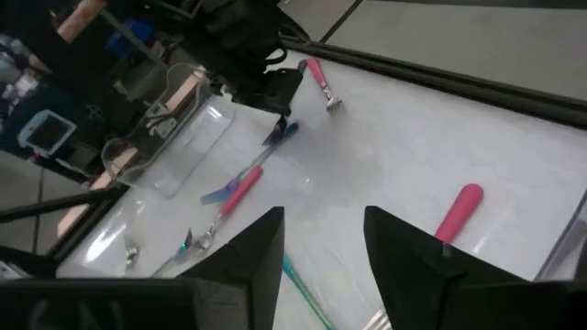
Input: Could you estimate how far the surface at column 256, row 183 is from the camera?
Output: Estimated at 47.9 centimetres.
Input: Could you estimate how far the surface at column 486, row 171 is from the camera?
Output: Estimated at 30.5 centimetres.
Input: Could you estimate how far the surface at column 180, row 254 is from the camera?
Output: Estimated at 48.3 centimetres.
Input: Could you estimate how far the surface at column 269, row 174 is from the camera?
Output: Estimated at 47.2 centimetres.
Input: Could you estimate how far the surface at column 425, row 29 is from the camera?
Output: Estimated at 166.3 centimetres.
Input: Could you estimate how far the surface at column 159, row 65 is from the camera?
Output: Estimated at 287.6 centimetres.
